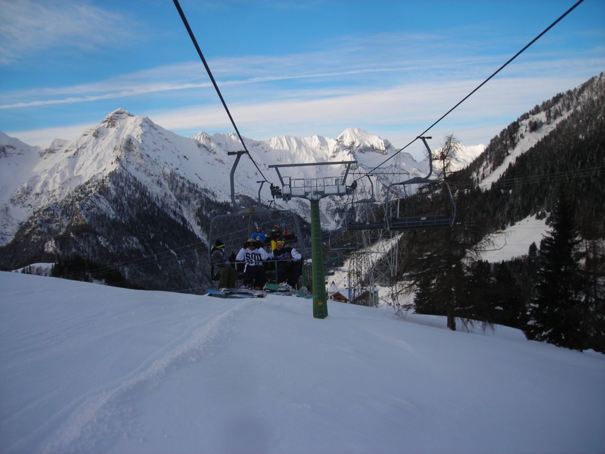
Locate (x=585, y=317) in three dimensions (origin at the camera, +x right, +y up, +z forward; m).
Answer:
(13.97, -4.47, 20.78)

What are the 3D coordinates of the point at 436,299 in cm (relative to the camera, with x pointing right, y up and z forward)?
(544, -294, 1712)

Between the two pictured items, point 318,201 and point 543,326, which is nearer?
point 318,201

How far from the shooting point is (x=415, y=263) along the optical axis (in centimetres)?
1766

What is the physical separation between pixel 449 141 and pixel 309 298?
938 cm

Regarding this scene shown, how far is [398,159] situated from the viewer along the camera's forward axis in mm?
26219

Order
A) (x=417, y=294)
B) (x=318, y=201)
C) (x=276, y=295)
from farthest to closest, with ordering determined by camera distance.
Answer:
1. (x=417, y=294)
2. (x=276, y=295)
3. (x=318, y=201)

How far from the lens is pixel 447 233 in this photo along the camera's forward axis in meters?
16.9

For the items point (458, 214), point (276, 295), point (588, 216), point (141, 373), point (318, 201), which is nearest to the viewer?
point (141, 373)

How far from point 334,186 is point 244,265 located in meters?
5.03

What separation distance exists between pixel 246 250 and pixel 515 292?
78.0 feet

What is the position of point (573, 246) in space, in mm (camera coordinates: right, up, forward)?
(14810, -1050, 23047)

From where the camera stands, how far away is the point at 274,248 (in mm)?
14062

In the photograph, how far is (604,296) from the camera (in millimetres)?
20500

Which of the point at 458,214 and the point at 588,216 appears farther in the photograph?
the point at 588,216

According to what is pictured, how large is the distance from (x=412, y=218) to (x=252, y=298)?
6280 mm

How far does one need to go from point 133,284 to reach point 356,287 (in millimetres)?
34295

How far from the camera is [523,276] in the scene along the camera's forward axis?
6800 centimetres

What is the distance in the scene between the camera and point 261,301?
34.0ft

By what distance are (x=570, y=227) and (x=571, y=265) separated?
2.22 meters

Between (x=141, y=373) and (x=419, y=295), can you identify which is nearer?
(x=141, y=373)

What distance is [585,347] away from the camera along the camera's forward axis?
2212 centimetres

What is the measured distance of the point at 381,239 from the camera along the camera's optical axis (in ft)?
82.7
